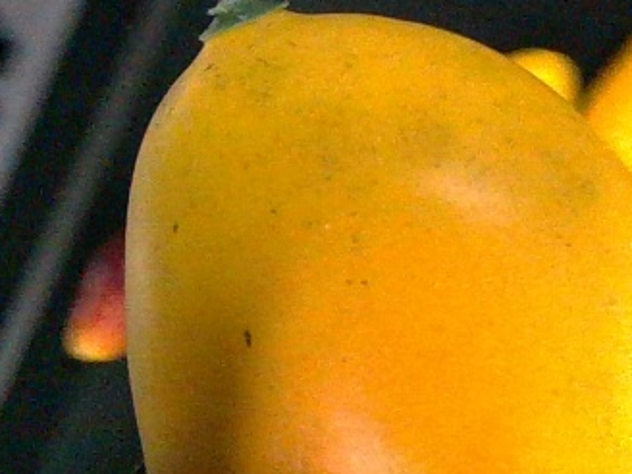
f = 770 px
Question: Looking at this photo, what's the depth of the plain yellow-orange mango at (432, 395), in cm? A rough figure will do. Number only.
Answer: 7

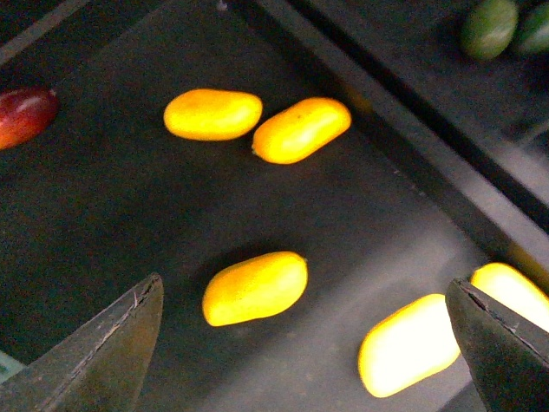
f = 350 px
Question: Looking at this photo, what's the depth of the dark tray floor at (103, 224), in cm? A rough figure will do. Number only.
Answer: 43

